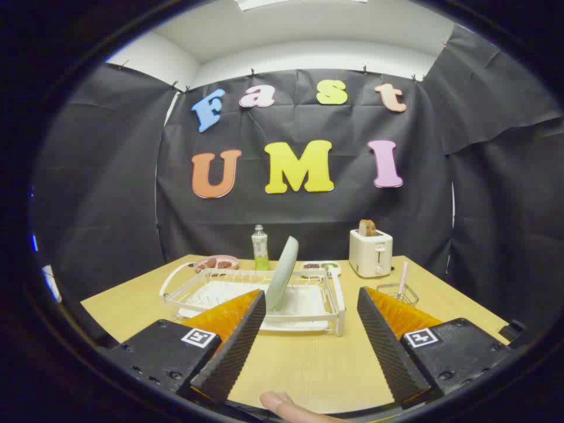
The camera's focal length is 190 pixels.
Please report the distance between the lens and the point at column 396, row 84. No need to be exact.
789 millimetres
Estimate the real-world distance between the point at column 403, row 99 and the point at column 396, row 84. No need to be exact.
164 millimetres
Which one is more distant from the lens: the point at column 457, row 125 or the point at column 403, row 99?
the point at column 403, row 99
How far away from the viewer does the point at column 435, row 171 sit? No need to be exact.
760 millimetres
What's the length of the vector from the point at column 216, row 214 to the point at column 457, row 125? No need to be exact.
1435 millimetres
